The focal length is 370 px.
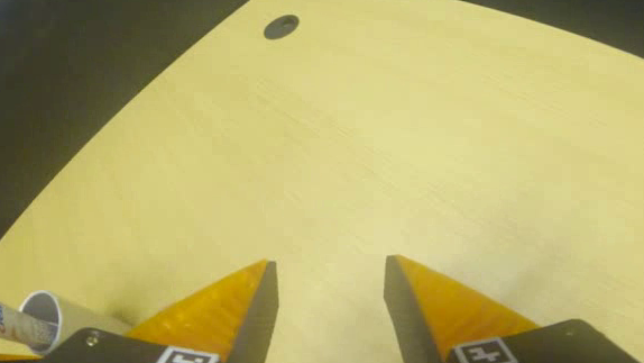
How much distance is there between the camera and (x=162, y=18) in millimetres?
508

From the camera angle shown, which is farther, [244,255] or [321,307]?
[244,255]

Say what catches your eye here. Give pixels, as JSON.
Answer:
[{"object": "cup", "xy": [42, 308]}]

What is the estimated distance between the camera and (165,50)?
55.3 centimetres

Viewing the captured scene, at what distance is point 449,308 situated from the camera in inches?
4.20

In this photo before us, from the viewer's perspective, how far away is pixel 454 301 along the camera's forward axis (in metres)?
0.11

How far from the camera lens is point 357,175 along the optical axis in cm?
33.8

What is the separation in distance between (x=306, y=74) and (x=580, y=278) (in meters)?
0.38

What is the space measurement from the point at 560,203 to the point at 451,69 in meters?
0.20

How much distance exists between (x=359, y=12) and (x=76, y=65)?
1.456ft

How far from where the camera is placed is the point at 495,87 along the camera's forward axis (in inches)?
12.84

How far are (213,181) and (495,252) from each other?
0.30m

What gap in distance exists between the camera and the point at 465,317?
101 millimetres

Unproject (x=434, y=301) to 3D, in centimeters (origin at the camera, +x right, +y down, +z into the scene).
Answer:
(3.7, 4.5, 11.2)

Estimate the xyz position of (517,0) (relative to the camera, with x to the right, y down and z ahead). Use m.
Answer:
(0.382, -0.375, 0.555)

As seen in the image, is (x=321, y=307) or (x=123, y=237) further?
(x=123, y=237)

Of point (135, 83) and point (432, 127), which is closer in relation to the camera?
point (432, 127)

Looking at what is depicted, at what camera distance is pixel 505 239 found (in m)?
0.26
